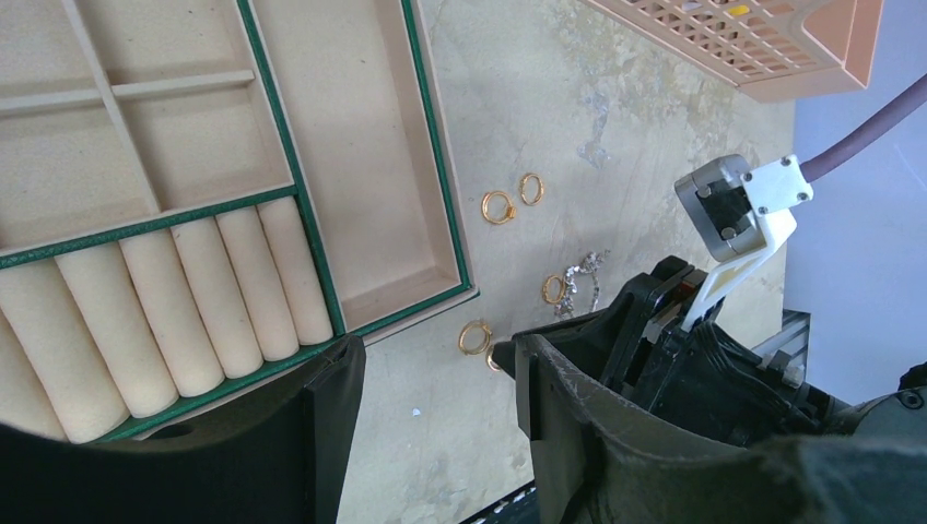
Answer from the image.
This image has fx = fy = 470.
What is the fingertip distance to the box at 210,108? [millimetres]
126 millimetres.
